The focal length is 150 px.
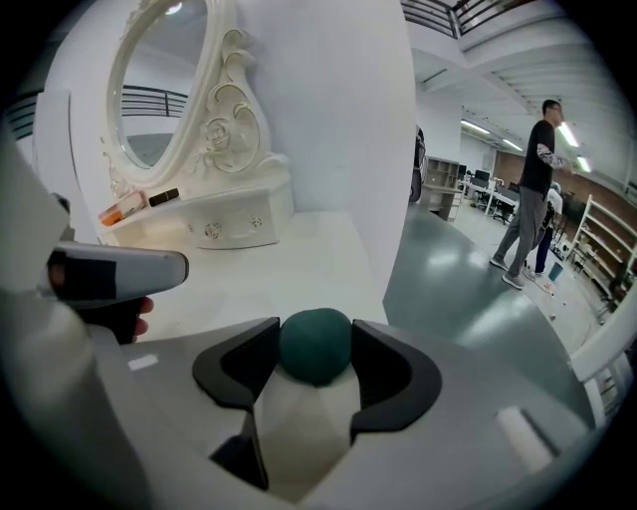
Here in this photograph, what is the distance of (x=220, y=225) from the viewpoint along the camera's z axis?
0.646ft

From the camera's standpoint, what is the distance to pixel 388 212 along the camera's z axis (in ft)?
1.166

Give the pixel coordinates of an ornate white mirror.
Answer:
(164, 90)

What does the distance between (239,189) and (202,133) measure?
22.3cm

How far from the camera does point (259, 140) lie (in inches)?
9.04

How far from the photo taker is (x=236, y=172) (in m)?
0.263

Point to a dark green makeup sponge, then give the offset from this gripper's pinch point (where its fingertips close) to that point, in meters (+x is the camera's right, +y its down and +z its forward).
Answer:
(315,345), offset (0.006, 0.001, -0.029)

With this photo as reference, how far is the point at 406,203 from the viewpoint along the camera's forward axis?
13.57 inches

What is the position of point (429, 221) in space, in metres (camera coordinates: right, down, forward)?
(1.937, -0.491, 2.237)

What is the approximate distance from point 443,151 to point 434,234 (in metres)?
1.944

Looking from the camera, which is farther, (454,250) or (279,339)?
(454,250)

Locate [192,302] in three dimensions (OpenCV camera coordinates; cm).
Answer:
(-14.2, 5.9, 13.8)

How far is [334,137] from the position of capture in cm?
26.5

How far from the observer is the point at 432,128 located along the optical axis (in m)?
2.056

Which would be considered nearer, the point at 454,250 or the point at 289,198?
the point at 289,198

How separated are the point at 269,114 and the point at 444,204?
352.1 cm

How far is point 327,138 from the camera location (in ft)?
0.874

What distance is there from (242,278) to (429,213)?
3418mm

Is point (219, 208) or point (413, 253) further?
point (413, 253)
